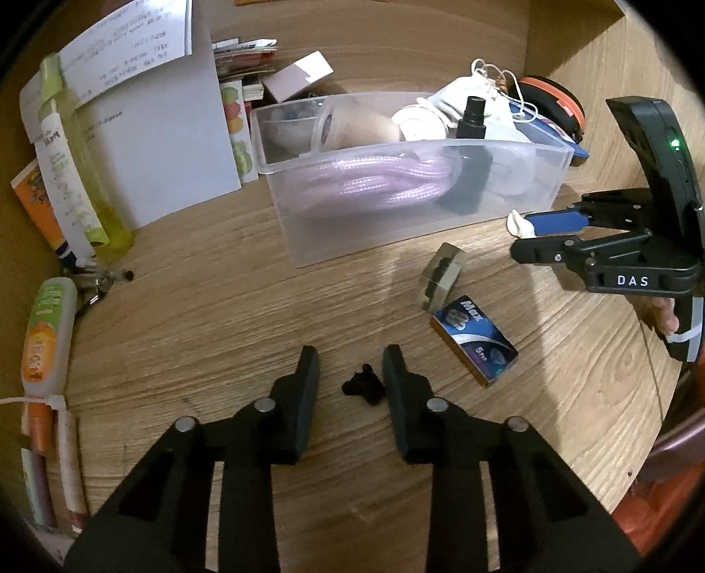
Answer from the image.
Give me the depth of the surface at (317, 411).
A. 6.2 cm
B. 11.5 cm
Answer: B.
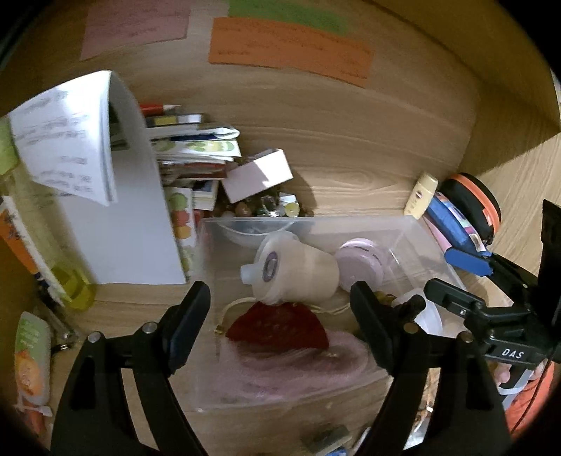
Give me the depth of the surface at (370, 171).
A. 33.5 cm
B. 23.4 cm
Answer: A.
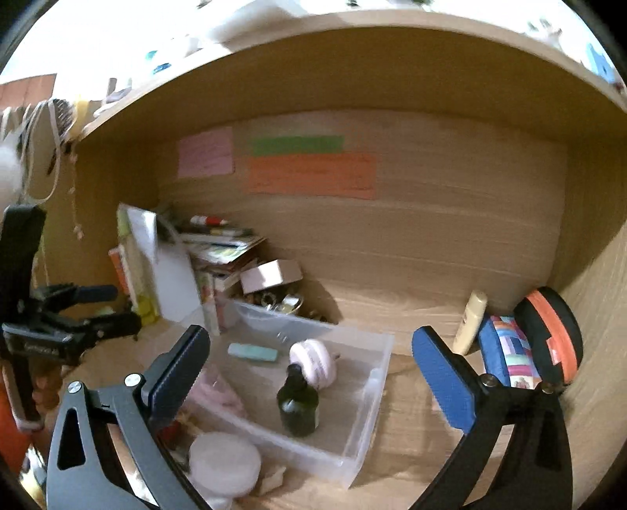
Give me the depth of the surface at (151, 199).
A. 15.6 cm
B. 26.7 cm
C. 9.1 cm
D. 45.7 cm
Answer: D.
